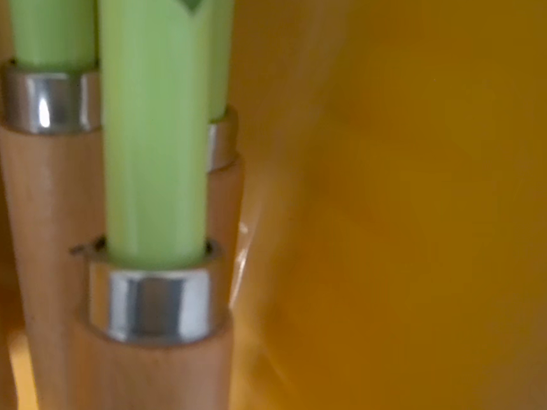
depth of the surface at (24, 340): 0.091 meters
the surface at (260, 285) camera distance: 0.116 meters
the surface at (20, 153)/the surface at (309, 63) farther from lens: the surface at (309, 63)
